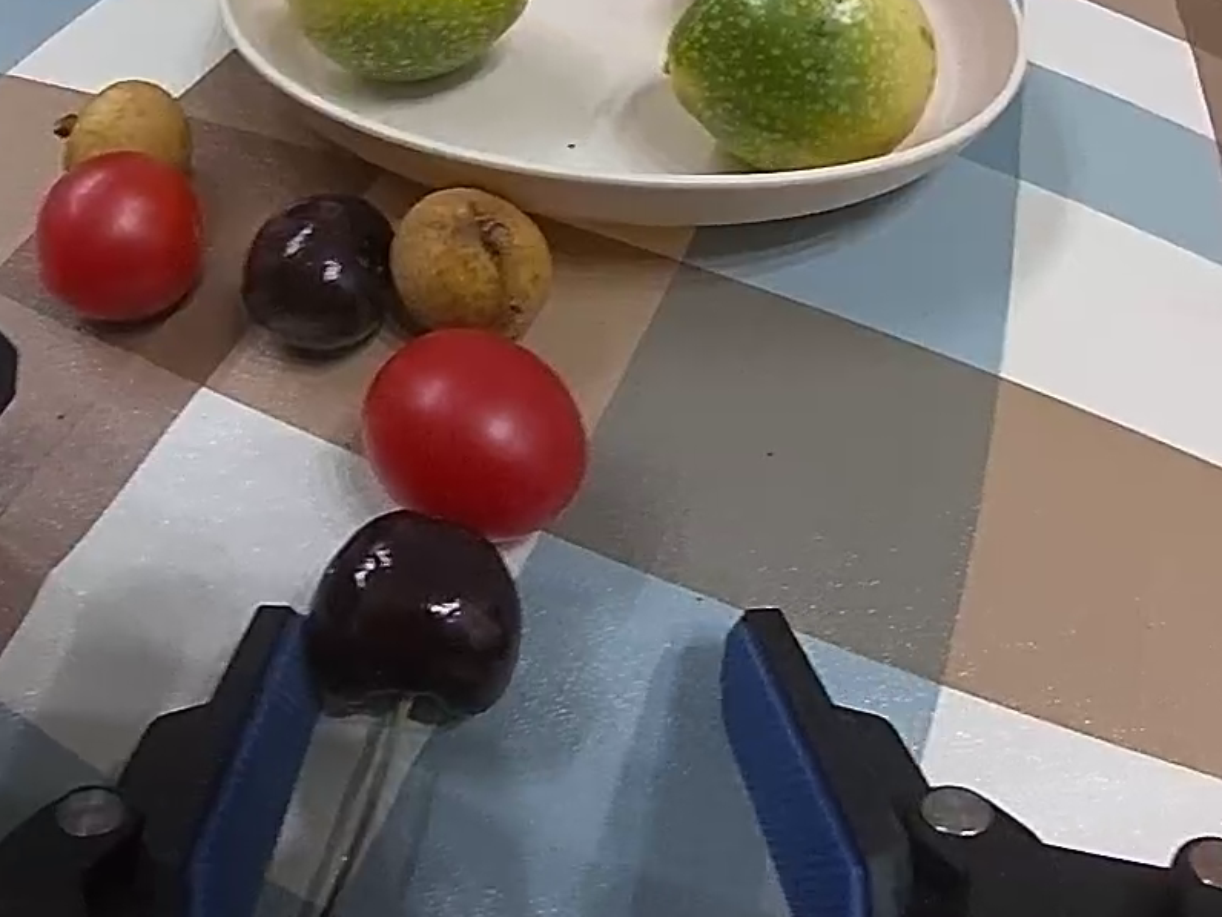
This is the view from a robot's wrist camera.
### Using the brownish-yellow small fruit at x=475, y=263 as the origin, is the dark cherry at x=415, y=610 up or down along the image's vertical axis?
down

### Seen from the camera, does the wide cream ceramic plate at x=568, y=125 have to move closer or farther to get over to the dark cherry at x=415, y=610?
closer

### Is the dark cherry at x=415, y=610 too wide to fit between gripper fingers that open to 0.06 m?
No.

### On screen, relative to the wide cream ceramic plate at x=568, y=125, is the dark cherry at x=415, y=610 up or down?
down

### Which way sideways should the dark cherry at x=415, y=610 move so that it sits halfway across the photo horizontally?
right

